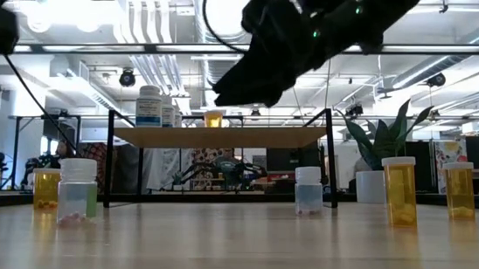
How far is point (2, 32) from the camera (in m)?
0.327
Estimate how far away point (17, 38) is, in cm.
33.7
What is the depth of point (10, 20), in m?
0.327
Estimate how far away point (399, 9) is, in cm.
34.7
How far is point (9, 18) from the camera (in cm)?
32.7
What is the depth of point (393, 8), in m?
0.347
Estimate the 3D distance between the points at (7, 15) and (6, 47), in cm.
4.0
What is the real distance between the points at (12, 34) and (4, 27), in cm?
1.3
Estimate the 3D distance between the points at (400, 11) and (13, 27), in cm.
46.2
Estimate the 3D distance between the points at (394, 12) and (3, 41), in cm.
47.6
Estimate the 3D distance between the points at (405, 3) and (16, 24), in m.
0.460
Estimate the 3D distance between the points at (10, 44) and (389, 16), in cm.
47.0
